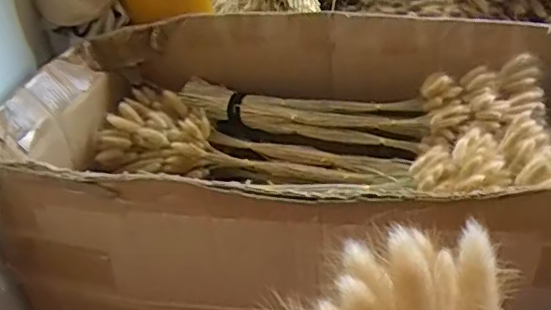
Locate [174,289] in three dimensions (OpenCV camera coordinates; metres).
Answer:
(-0.120, 0.162, 0.732)

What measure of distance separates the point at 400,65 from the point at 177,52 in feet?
1.250

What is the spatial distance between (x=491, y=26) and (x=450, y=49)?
7.7 cm

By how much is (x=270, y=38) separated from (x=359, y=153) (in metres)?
0.244

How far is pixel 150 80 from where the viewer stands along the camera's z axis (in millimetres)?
1032

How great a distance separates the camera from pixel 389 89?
1021 mm

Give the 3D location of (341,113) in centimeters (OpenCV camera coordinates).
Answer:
(10.9, -6.9, 95.8)

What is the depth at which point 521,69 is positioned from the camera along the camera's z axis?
2.738 ft

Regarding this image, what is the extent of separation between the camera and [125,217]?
67.2 centimetres

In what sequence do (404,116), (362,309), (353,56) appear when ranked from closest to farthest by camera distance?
(362,309)
(404,116)
(353,56)

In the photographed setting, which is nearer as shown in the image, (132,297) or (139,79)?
(132,297)

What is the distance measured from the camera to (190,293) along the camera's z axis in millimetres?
731

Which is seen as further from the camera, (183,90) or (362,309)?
(183,90)

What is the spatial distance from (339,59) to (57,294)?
55.9 cm

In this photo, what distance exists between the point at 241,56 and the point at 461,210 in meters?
0.540

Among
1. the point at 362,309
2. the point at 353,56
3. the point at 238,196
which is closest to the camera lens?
the point at 362,309

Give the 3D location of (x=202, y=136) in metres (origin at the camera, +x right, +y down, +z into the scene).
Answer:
(-0.110, -0.029, 0.918)

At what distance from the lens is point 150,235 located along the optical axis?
2.237 feet

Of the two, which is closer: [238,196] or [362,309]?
[362,309]

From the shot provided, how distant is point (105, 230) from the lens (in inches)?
27.26

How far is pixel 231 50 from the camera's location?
0.995 metres

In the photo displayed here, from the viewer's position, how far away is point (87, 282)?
0.760m

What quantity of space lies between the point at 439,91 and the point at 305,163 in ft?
0.780
